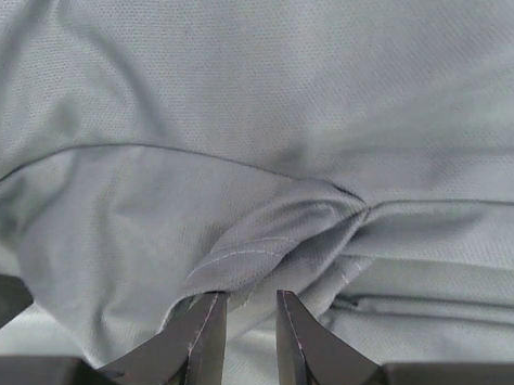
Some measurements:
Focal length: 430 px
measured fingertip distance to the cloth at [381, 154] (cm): 8
